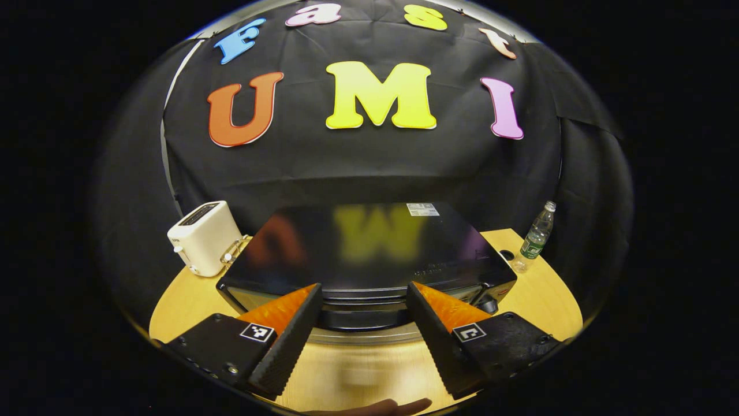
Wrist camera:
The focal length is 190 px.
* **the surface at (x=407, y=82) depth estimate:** 418 millimetres
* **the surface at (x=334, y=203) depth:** 541 millimetres
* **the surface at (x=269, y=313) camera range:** 85 millimetres
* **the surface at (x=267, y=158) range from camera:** 473 millimetres
